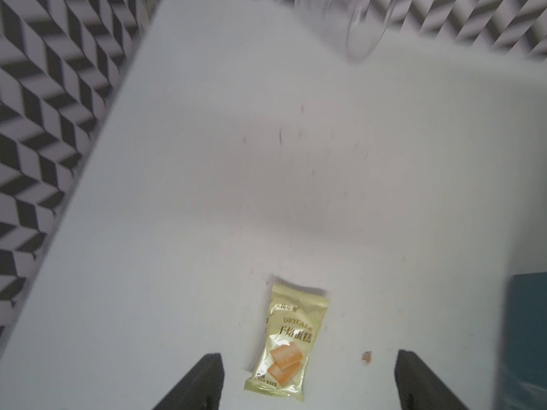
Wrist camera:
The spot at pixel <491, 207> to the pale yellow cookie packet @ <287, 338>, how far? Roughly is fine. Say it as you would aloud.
Two hundred seventy-six millimetres
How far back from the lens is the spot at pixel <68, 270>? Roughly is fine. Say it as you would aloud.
Three hundred millimetres
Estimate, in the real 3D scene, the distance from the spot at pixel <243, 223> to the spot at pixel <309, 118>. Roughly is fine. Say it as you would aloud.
One hundred fifty-two millimetres
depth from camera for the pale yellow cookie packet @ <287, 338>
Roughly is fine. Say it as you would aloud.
Two hundred thirty-eight millimetres
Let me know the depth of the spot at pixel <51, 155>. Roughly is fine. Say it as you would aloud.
Three hundred twenty millimetres
